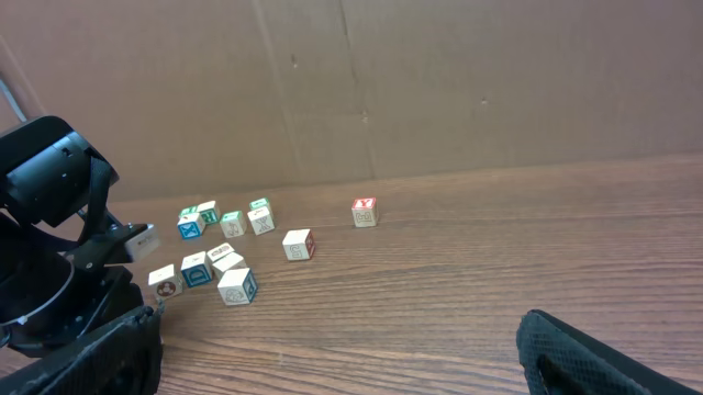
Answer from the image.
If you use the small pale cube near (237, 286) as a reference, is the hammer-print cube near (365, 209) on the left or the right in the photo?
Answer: Right.
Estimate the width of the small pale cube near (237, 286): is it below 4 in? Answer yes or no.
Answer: Yes.
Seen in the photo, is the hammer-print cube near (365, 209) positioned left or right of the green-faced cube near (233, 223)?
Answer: Right.
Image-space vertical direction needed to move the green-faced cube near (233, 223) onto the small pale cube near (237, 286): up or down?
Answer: Down.
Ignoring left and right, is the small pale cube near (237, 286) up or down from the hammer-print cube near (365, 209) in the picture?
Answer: Down.
